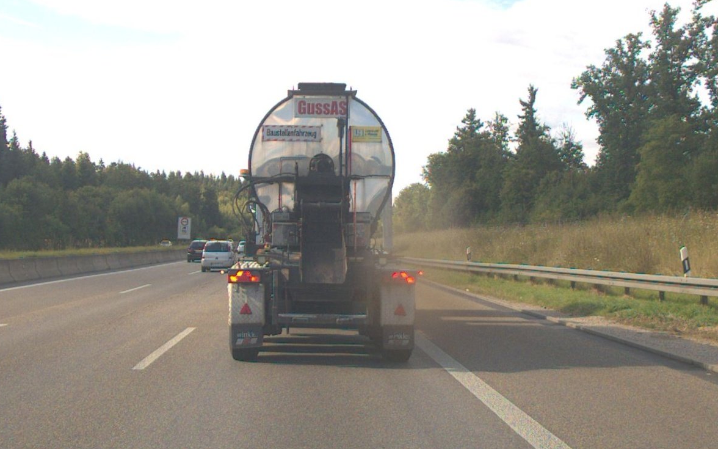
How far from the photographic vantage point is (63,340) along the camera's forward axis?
49.5ft

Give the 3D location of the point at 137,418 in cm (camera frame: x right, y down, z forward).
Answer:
(-194, 162, 851)

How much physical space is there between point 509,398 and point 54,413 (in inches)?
174

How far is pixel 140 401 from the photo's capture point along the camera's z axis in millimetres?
9446

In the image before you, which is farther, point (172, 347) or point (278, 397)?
point (172, 347)

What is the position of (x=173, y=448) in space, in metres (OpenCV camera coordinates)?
(-1.38, 1.58, 7.24)

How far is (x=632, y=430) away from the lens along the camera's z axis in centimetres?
838

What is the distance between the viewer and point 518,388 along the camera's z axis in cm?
1072

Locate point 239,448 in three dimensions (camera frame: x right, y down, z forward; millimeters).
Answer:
(-892, 1589, 7296)

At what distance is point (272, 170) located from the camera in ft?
43.0

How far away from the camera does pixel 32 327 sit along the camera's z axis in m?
17.2

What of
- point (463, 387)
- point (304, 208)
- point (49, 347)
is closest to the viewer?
point (463, 387)

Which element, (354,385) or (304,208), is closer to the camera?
(354,385)

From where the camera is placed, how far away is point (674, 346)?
50.2 feet

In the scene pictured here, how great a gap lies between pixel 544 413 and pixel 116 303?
1694 cm

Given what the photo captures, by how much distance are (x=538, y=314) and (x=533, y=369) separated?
10467 millimetres

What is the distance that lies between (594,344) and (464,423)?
748cm

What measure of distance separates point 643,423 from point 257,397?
12.0ft

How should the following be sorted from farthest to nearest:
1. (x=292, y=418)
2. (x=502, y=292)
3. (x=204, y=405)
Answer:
1. (x=502, y=292)
2. (x=204, y=405)
3. (x=292, y=418)

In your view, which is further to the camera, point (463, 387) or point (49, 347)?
point (49, 347)

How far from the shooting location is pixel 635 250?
97.3 ft

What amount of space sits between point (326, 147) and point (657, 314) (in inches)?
365

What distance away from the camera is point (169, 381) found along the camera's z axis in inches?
426
